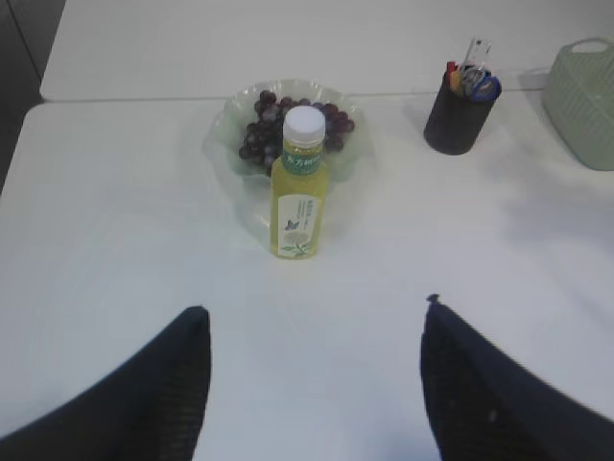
Measure the width of the bottle from the image. Answer in mm. Number only.
60

At what distance from the camera does the bottle appear? Answer in mm. Number only.
478

